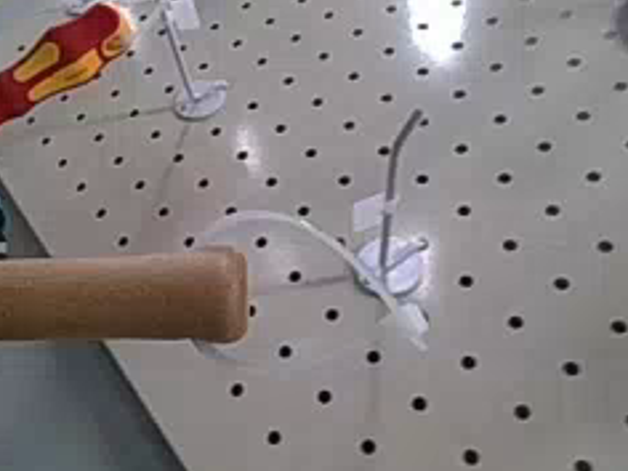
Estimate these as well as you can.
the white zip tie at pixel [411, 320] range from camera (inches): 10.5
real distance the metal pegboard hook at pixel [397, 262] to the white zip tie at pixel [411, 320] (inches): 1.2
